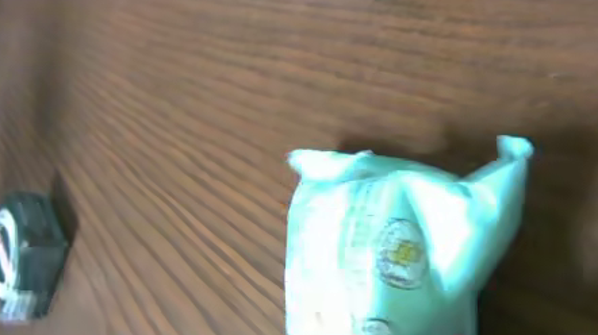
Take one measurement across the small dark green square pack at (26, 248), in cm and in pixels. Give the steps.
Actual size ≈ 8.5 cm
Edges: (8, 323), (40, 194)
Size in the image = sqrt((40 - 8)^2 + (323 - 194)^2) = 133 px
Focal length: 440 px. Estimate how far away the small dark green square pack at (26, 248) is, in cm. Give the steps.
Depth = focal length * actual size / size in the image = 440 * 8.5 / 133 = 28.1 cm
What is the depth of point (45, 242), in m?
0.266
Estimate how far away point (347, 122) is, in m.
0.143
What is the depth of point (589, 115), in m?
0.098
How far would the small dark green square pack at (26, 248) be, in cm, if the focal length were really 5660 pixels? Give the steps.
Depth = focal length * actual size / size in the image = 5660 * 8.5 / 133 = 361.7 cm
